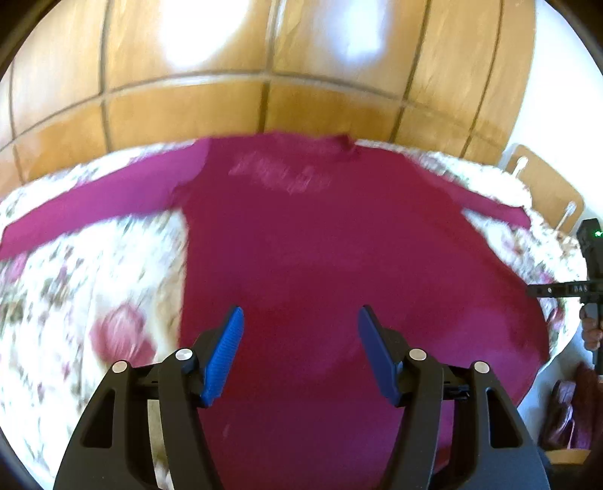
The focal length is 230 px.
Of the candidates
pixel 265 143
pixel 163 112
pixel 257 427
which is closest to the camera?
pixel 257 427

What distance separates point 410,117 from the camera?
0.569m

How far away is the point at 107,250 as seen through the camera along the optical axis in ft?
0.585

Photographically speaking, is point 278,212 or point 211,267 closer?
point 211,267

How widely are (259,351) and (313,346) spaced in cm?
3.3

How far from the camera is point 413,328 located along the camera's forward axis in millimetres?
154

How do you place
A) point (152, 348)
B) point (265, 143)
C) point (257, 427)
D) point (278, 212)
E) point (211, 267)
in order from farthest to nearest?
point (265, 143)
point (278, 212)
point (211, 267)
point (152, 348)
point (257, 427)

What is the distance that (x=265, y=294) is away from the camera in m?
0.167

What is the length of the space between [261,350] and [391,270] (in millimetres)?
130

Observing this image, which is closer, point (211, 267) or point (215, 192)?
point (211, 267)

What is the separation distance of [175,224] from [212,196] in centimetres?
5.2

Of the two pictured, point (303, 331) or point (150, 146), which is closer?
point (303, 331)

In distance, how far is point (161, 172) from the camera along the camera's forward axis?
26.5cm

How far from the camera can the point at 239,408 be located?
102mm

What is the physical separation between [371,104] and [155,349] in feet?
2.210

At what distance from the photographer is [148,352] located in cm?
12.1

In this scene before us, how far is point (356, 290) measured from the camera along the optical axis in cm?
17.5

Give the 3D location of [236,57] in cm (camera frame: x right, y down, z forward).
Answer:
(-13.9, -42.0, 35.7)

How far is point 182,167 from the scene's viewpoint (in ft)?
0.914

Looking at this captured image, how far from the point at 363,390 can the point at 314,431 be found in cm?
3.8

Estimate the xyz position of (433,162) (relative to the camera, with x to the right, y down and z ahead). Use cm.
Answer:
(37.0, -25.2, 54.2)

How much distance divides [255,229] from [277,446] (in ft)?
0.577

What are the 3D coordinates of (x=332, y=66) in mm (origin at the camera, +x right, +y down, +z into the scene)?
(74, -444, 425)
